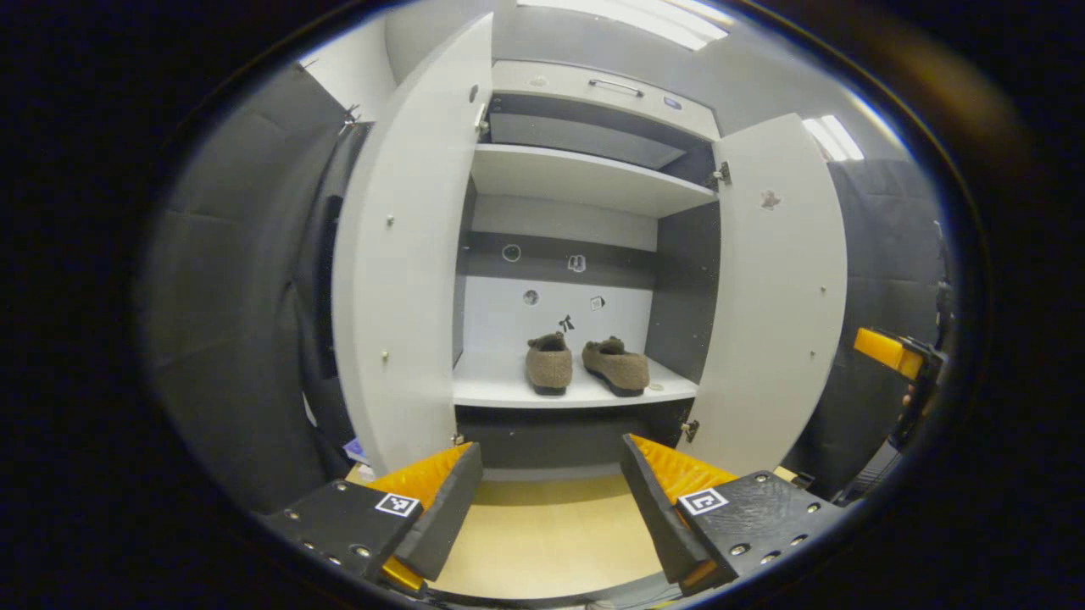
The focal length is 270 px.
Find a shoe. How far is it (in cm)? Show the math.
Pixel: (548, 354)
Opposite edges: (526, 363), (571, 363)
Span in the image = 571 - 526 = 45 px
Real span ~ 8.0 cm
Distance from the camera = focal length * real span / span in the image = 270 * 8.0 / 45 = 48.0 cm
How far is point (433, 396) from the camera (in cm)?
28.8
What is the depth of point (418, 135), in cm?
15.2
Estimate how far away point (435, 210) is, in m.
0.250
